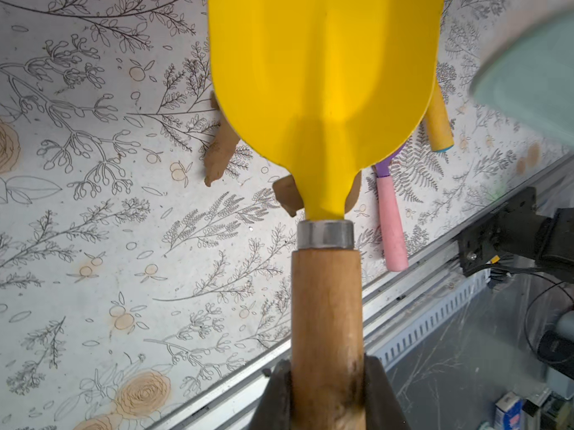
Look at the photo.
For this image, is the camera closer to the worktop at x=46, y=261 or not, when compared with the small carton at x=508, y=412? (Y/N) Y
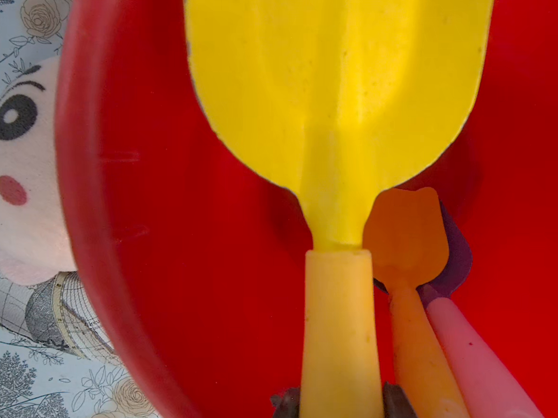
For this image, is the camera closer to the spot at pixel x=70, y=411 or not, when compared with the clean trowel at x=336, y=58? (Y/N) N
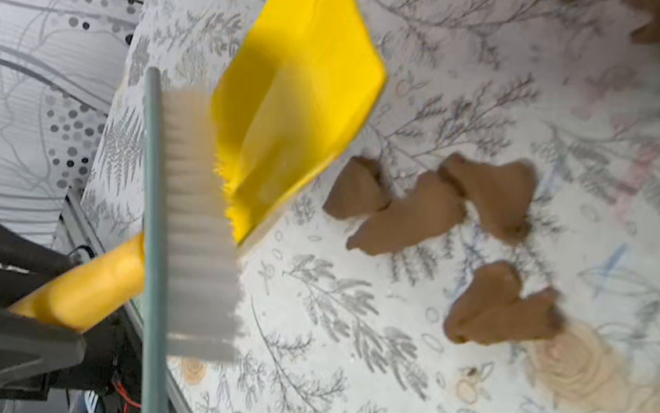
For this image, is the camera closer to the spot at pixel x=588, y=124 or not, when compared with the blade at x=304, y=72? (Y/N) N
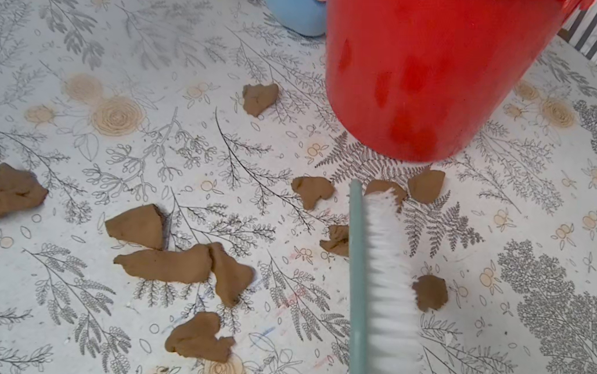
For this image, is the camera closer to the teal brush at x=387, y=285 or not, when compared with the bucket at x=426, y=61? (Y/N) Y
